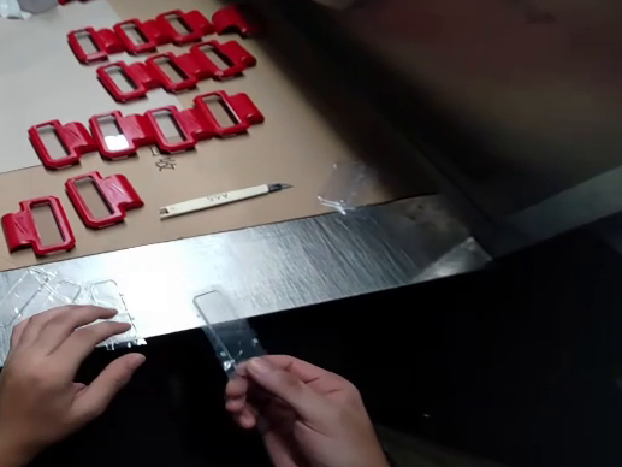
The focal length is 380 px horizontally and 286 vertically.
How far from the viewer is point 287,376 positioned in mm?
261

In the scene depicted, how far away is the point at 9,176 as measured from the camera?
0.369 m

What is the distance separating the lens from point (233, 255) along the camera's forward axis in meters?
0.402

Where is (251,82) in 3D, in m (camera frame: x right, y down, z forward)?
(-0.079, -0.267, 0.575)

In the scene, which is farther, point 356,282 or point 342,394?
point 356,282

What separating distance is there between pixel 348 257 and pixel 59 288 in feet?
0.961

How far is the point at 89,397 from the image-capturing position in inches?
8.47

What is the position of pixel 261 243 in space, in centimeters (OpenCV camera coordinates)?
(-4.6, 1.1, 42.3)

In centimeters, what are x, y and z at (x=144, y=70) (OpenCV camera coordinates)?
(-21.2, -29.9, 52.2)

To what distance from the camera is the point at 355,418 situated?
0.861ft

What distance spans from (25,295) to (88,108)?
1.133 ft

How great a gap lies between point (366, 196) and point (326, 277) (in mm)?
134

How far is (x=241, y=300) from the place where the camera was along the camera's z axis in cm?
37.3

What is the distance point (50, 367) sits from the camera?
0.196 m

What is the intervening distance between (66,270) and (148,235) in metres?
0.101

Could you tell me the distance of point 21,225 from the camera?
12.71 inches

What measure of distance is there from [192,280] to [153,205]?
12.4 centimetres

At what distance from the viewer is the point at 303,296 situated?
0.397 metres

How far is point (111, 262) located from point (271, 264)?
0.163 meters
